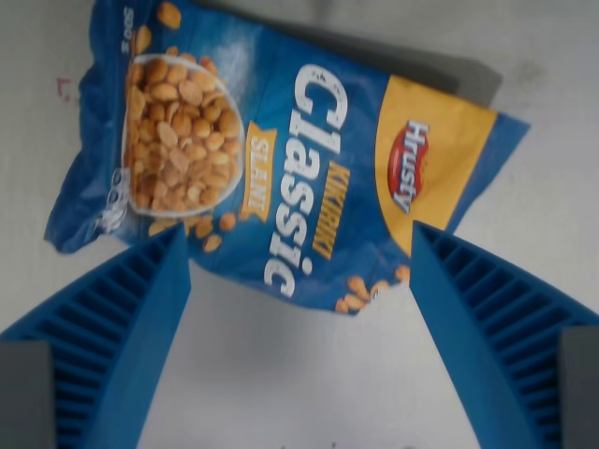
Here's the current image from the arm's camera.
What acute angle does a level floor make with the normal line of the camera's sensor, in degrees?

About 68 degrees.

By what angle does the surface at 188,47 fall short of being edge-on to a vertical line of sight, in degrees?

About 86 degrees.

